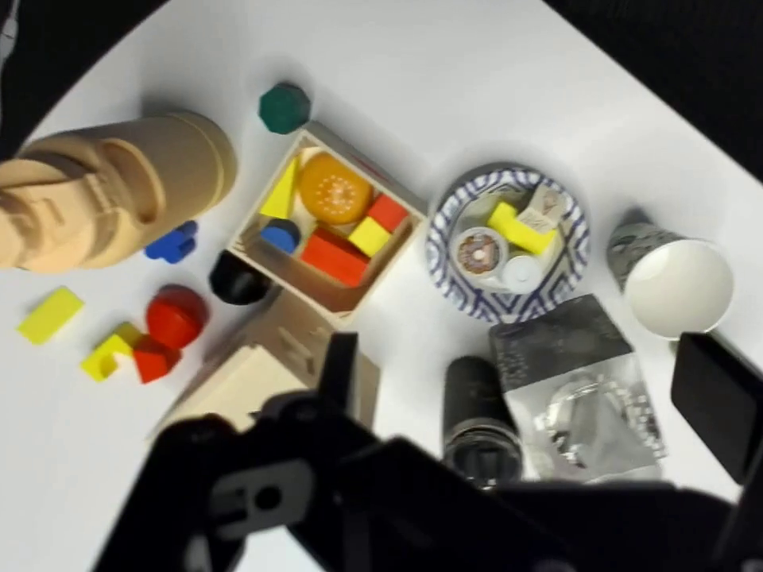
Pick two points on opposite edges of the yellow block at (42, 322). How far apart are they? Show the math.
Physical size ~ 7.1 cm
Edges: (26, 338), (73, 294)
Size in pixels = sqrt((73 - 26)**2 + (338 - 294)**2) = 64 px
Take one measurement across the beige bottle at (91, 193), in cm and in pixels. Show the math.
Physical size ~ 8.9 cm
Edges: (80, 129), (105, 265)
Size in pixels = sqrt((105 - 80)**2 + (265 - 129)**2) = 138 px
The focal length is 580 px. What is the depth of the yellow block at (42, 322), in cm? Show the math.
Depth = focal length * physical size / size in pixels = 580 * 7.1 / 64 = 64.3 cm
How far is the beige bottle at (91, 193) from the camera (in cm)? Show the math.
Depth = focal length * physical size / size in pixels = 580 * 8.9 / 138 = 37.4 cm
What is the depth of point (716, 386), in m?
0.137
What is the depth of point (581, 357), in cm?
50.0
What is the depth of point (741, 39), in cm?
115.1
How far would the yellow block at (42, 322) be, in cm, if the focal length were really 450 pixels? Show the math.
Depth = focal length * physical size / size in pixels = 450 * 7.1 / 64 = 49.9 cm
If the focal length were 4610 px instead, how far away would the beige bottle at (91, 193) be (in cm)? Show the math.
Depth = focal length * physical size / size in pixels = 4610 * 8.9 / 138 = 297.3 cm
